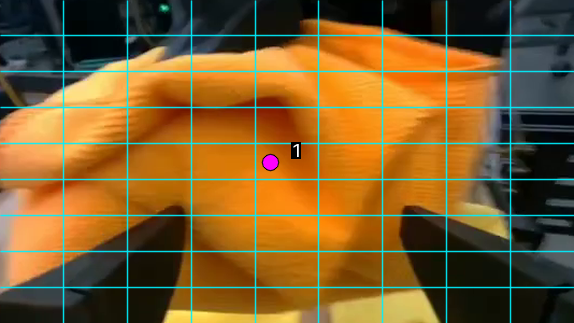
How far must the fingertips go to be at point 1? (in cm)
about 2.1 cm
